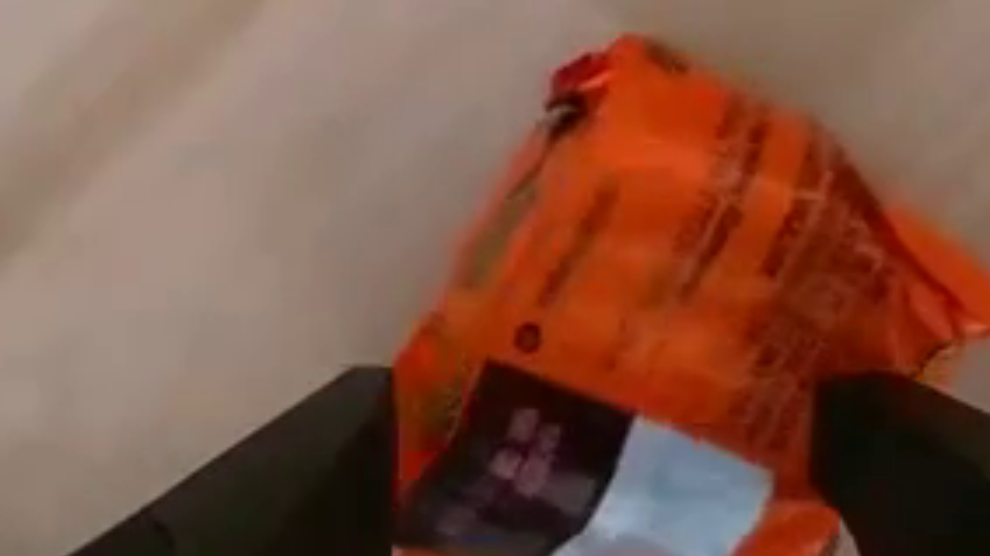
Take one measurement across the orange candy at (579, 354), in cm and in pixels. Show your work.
Actual size ≈ 3.8 cm
Opposite edges: (446, 280), (810, 482)
Apparent size = √((810 - 446)² + (482 - 280)²) = 416 px
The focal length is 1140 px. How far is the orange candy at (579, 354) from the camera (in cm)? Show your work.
Distance = focal length × actual size / apparent size = 1140 × 3.8 / 416 = 10.4 cm
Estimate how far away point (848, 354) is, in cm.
10.0
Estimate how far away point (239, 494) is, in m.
0.077
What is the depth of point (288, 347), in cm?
12.4
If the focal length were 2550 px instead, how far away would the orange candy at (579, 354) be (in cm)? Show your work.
Distance = focal length × actual size / apparent size = 2550 × 3.8 / 416 = 23.3 cm
